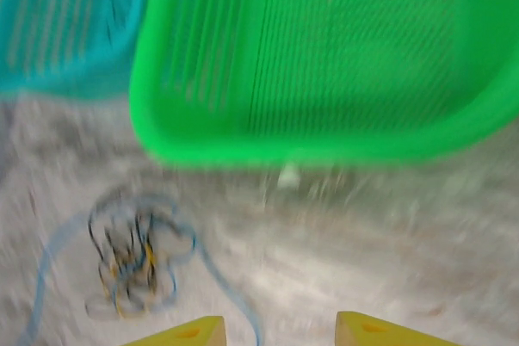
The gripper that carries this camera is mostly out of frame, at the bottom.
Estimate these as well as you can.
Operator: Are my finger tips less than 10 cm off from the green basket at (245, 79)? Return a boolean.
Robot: False
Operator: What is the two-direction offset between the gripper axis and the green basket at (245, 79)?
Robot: Left: 3.0 cm / up: 4.1 cm
